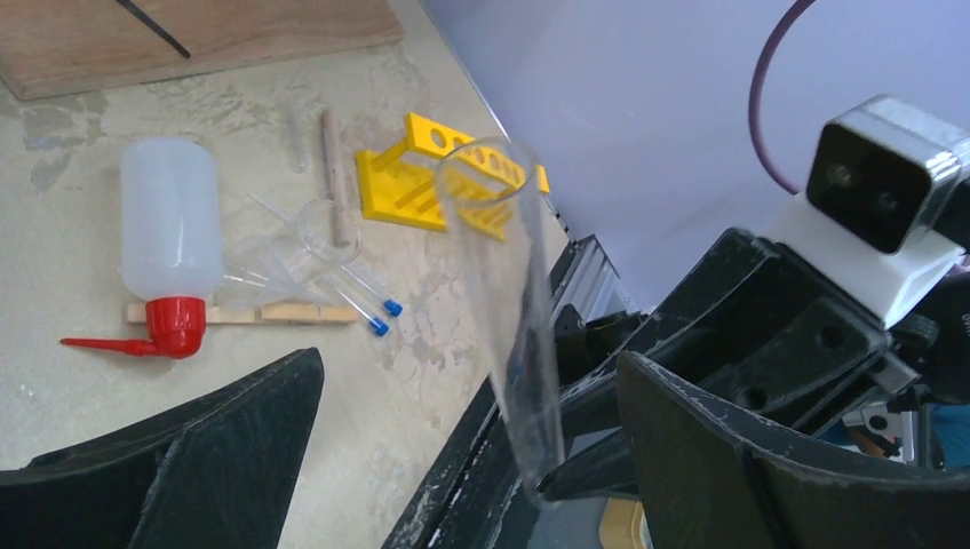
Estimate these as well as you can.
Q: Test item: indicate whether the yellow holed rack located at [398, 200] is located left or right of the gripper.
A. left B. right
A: A
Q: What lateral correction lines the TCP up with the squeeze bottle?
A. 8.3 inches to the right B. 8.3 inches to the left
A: B
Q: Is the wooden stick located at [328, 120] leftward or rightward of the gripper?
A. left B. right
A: A
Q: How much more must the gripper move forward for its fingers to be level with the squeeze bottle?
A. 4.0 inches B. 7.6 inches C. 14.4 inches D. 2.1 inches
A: B
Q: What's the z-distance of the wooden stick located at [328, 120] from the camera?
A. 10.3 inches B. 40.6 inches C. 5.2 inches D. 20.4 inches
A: D
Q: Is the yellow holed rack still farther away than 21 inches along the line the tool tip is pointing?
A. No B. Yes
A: A
